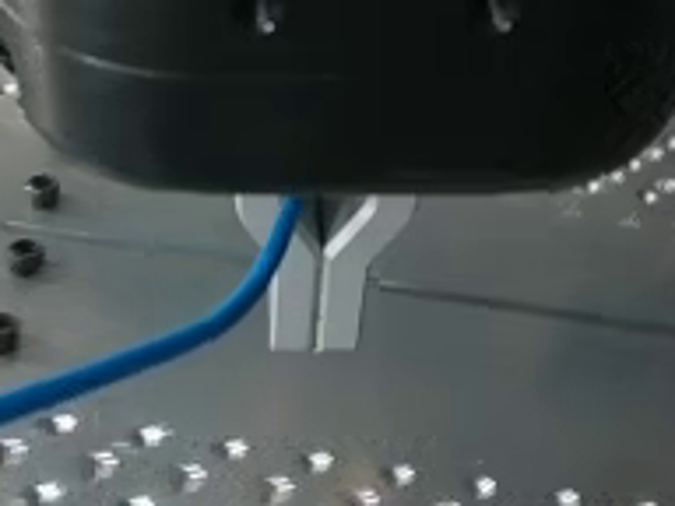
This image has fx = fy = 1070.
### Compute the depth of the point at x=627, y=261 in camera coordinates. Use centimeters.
That's 34.4 centimeters.

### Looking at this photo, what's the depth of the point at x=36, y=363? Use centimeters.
Roughly 25.0 centimeters.

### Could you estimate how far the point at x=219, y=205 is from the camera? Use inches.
Maybe 12.4 inches.

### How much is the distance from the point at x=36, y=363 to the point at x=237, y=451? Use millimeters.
~53 millimeters

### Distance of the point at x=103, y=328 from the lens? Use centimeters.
Close to 26.5 centimeters.

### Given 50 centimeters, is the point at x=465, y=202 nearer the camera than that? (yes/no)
yes

